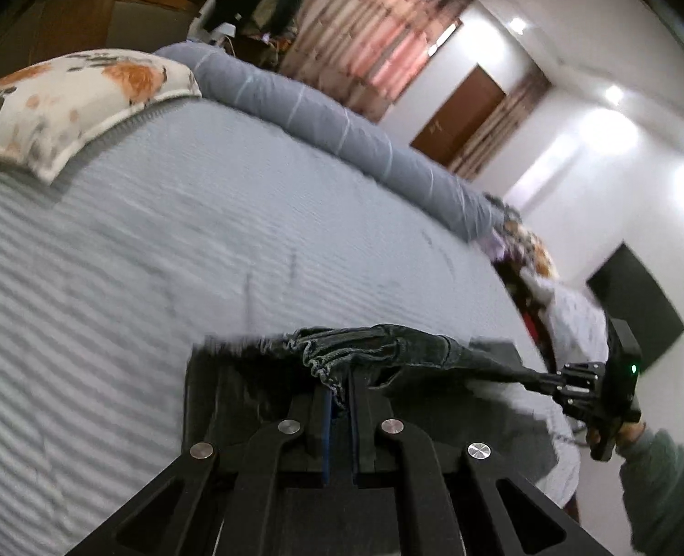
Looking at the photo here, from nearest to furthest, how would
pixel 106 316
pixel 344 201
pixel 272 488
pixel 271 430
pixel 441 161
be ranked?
pixel 272 488 → pixel 271 430 → pixel 106 316 → pixel 344 201 → pixel 441 161

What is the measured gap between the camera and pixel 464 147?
3.264 meters

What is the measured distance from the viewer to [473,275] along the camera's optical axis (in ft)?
3.081

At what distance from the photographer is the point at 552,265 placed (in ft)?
6.377

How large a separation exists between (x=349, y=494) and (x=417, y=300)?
1.423 feet

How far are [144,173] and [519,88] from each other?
13.765 ft

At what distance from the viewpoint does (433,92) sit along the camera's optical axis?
2812 millimetres

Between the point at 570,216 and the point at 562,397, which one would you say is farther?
the point at 570,216

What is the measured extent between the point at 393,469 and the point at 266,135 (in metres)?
0.826

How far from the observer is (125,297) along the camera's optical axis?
0.210m

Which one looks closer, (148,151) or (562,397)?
(562,397)

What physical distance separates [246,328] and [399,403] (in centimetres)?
17.3

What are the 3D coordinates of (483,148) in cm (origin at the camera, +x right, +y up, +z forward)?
(190.8, 177.4, 316.9)

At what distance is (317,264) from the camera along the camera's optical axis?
42.3 cm

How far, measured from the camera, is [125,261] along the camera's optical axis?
0.760 ft

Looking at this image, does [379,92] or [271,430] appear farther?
[379,92]

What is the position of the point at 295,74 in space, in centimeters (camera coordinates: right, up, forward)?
(-50.4, 228.4, 250.6)

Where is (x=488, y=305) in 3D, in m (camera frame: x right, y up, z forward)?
(0.477, -0.083, 0.829)

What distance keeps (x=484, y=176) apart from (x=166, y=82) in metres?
3.795

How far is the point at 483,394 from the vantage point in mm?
257

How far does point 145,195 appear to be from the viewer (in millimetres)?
304

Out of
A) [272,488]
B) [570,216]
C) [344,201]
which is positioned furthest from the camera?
[570,216]

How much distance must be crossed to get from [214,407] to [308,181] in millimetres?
570
